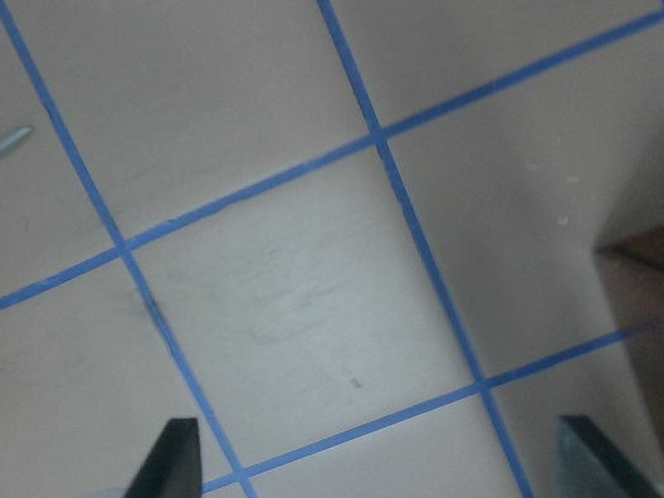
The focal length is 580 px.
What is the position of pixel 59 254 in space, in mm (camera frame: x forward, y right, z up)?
(511, -240, -5)

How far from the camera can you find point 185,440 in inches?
5.31

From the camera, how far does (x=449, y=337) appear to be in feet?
1.633

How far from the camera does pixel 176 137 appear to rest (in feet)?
1.604

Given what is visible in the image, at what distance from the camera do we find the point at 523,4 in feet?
1.492

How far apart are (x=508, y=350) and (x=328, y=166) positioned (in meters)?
0.218

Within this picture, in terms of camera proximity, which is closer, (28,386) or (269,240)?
(269,240)

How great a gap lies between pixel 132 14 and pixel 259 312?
10.54 inches

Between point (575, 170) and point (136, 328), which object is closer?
point (575, 170)

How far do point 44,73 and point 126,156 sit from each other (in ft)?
0.315

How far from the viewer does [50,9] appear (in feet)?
1.582

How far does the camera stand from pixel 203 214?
0.496 m

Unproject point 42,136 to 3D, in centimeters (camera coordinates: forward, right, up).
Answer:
(49.8, -24.8, 9.6)

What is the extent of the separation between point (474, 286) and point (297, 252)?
6.00 inches

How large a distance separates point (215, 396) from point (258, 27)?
12.54 inches

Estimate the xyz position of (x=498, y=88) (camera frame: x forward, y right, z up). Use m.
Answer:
(0.465, 0.132, 0.127)

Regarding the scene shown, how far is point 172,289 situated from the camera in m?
0.508

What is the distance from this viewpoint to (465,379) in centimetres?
50.2

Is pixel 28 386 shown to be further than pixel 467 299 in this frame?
Yes

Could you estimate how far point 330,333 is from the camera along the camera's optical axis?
0.504 metres

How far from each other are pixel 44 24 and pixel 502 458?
1.764ft
